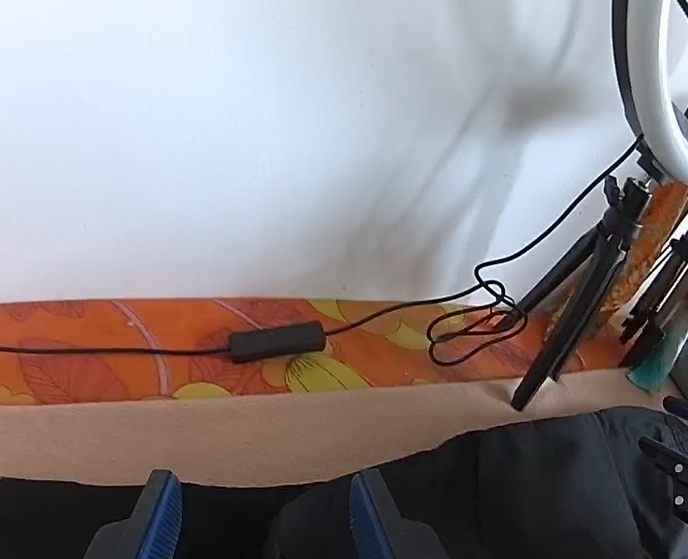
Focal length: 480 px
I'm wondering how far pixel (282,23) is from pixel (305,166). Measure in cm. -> 10.3 cm
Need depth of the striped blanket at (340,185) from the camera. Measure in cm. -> I'd need a view that shows the striped blanket, and this one doesn't.
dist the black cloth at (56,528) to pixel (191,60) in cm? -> 27.4 cm
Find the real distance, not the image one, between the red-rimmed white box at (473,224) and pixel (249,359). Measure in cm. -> I can't answer that: there isn't a red-rimmed white box in the photo.
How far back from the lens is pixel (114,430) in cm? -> 25.9 cm
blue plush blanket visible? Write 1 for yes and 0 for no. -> 0
